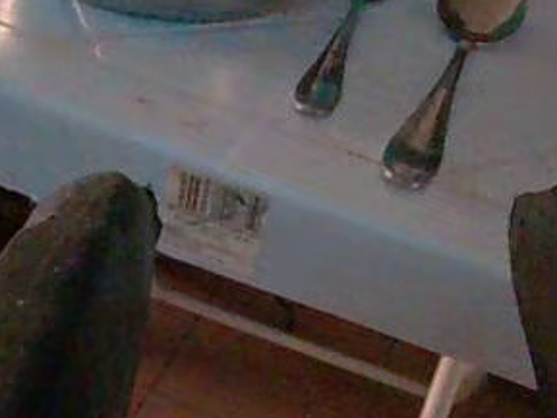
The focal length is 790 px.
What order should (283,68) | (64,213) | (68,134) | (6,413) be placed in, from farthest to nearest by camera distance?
(283,68), (68,134), (64,213), (6,413)

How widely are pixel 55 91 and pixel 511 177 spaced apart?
15.2cm

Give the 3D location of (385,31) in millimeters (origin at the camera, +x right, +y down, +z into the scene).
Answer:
(46, -76, 332)

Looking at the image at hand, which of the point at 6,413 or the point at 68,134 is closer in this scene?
the point at 6,413

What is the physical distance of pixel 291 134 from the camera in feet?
0.837

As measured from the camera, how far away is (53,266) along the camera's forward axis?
7.4 cm

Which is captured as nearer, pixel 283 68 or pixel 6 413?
pixel 6 413

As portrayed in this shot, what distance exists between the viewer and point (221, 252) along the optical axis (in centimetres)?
24.2

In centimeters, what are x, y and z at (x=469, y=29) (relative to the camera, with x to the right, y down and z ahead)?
(8.3, -7.8, 33.9)

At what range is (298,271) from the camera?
0.778 feet

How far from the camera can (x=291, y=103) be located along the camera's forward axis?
270 millimetres

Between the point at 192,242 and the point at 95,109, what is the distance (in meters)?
0.051

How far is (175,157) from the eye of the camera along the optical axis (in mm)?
234

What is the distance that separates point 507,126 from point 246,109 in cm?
10.0

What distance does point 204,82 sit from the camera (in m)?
0.270

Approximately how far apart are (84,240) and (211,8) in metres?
0.225

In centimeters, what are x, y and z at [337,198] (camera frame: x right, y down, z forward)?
(1.7, -0.3, 23.3)

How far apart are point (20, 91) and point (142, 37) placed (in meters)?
0.058

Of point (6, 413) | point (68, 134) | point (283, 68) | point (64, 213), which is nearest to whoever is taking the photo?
point (6, 413)

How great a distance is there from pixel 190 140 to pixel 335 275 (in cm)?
6.0

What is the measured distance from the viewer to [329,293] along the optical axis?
237 mm

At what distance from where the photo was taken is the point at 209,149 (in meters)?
0.240

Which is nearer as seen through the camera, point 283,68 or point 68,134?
point 68,134
